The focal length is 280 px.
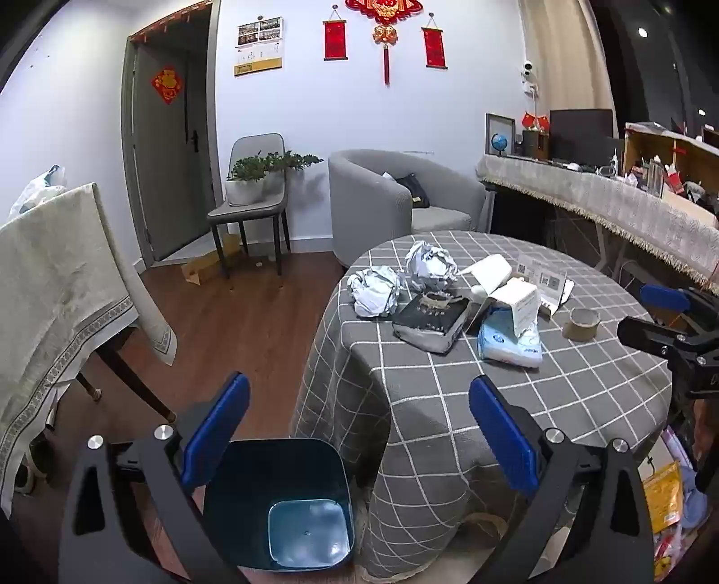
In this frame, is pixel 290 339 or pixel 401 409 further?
pixel 290 339

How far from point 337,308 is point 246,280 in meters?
1.391

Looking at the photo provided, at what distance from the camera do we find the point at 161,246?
6.479 feet

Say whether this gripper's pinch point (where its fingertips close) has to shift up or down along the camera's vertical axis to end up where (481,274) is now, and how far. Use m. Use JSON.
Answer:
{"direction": "up", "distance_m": 0.056}

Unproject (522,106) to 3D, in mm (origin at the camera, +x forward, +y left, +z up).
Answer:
(1347, -1179, 1363)

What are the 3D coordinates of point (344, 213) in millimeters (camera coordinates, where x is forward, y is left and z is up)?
(1241, 59, 392)

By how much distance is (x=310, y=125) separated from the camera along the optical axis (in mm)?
1446

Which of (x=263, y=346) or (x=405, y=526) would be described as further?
(x=263, y=346)

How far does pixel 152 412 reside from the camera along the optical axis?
69.9 centimetres

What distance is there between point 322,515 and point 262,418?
0.358 metres

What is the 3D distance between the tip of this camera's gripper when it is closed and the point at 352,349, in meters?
0.116

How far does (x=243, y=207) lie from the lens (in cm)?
131.8

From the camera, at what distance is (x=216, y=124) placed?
137.4 centimetres

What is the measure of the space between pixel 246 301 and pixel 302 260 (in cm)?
54.2

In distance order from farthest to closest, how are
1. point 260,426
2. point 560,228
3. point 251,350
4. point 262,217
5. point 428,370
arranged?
point 560,228
point 262,217
point 251,350
point 260,426
point 428,370

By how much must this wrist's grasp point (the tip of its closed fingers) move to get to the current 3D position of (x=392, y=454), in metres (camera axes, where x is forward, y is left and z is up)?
(0.065, -0.029, -0.092)

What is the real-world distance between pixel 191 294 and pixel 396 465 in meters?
1.590

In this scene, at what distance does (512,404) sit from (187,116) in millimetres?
3002

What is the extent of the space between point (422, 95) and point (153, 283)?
220.7 centimetres

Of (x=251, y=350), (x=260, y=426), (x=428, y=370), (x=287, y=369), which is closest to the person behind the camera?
(x=428, y=370)

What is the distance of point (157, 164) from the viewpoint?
1.714 metres

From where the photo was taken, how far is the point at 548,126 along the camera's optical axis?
1264mm

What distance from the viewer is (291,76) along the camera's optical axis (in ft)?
4.149

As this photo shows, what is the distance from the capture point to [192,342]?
1041 millimetres

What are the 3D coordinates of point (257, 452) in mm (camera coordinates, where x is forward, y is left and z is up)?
(406, 175, -270)

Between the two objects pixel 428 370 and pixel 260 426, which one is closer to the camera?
pixel 428 370

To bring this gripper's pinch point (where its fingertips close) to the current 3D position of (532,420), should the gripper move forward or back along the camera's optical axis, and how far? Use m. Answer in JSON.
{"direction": "back", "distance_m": 0.059}
